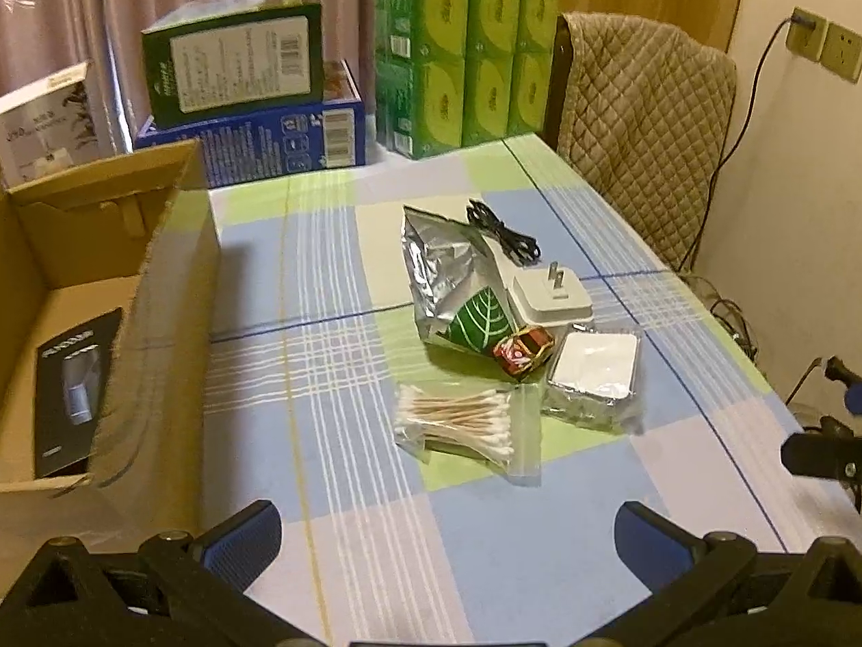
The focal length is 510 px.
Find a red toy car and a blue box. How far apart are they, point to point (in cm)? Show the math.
Red toy car: at (525, 352), depth ≈ 35.7 cm
Blue box: at (278, 140), depth ≈ 53.0 cm
Gap in the image plane ≈ 36.5 cm
Depth gap = 53.0 − 35.7 = 17.3 cm
Total distance = √(gap in the image plane² + depth gap²) = √(36.5² + 17.3²) = 40.4 cm
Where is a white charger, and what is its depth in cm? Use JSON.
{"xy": [549, 291], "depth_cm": 40.8}
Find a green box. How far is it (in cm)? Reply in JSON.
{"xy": [237, 58], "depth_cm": 43.9}
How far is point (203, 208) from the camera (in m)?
0.39
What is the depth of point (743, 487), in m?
0.32
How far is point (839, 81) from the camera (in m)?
0.55
